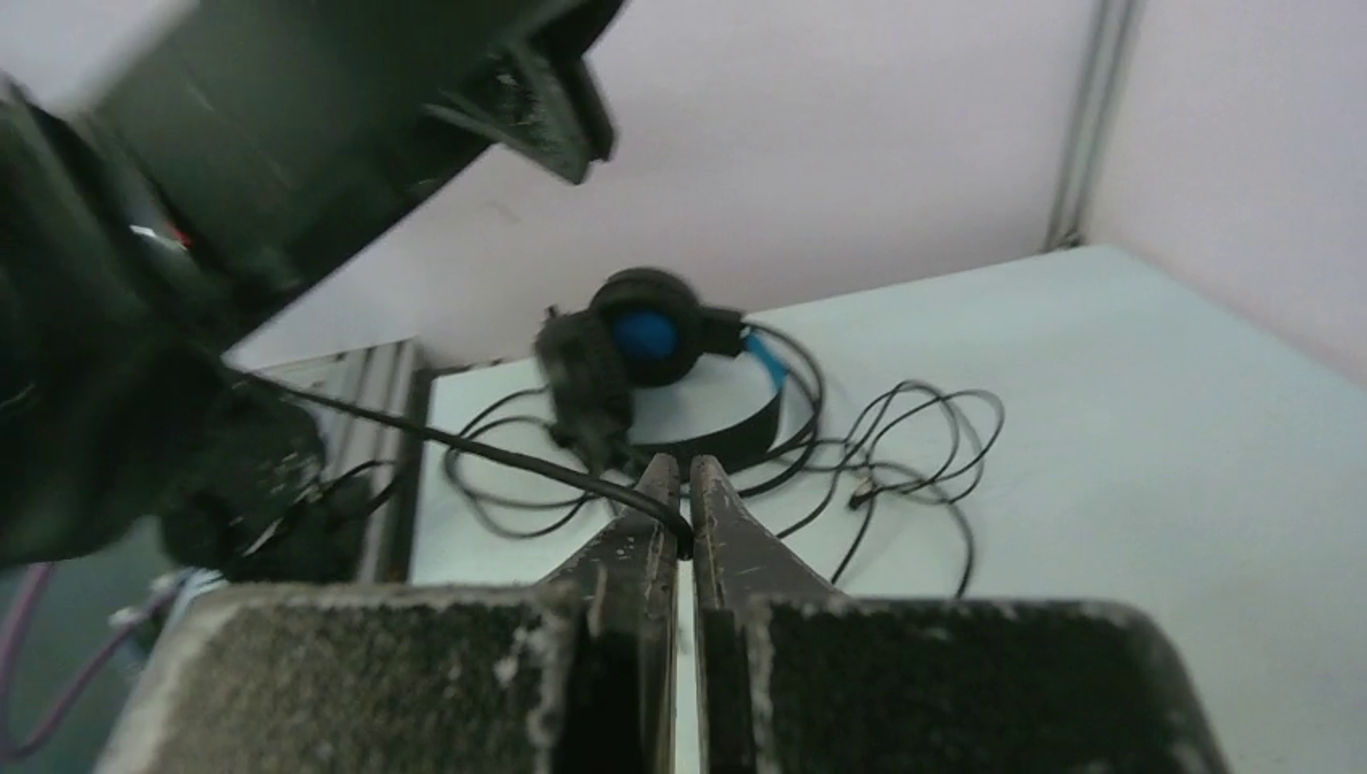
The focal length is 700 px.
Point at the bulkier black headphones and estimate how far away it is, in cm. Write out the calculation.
Location: (639, 307)
Edges: (542, 372), (787, 368)
Size in the image = sqrt((787 - 542)**2 + (372 - 368)**2) = 245 px
True size ~ 18.2 cm
Depth = focal length * true size / size in the image = 700 * 18.2 / 245 = 52.0 cm
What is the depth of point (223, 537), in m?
0.370
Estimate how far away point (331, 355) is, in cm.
69.8
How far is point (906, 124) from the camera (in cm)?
68.8
